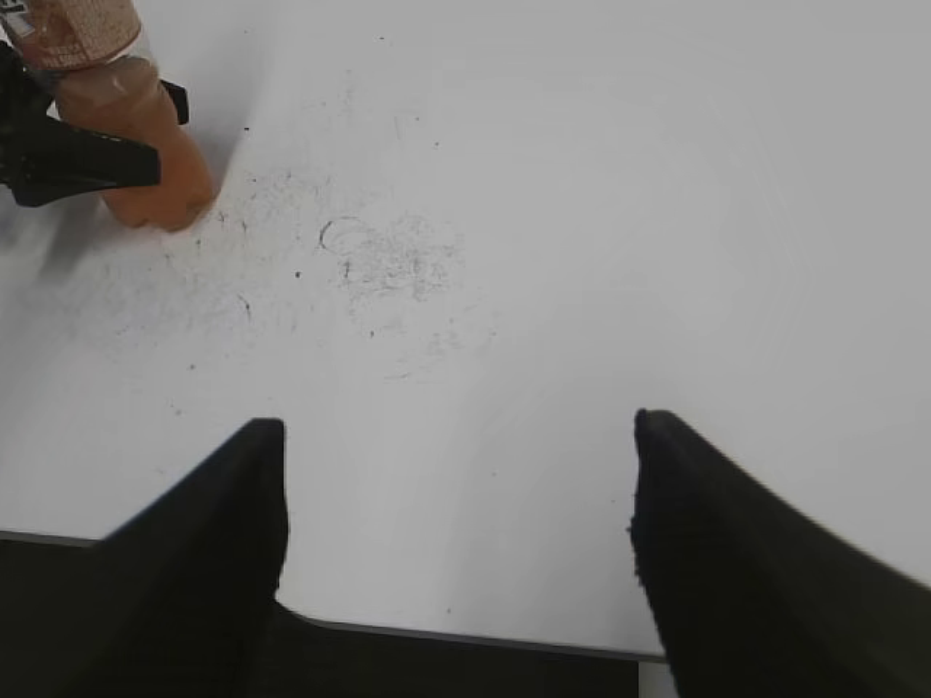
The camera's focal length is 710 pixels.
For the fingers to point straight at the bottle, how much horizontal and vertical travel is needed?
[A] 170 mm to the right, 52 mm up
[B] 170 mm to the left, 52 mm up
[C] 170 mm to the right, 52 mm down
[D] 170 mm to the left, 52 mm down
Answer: B
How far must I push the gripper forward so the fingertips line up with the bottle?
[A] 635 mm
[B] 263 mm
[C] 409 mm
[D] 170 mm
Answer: B
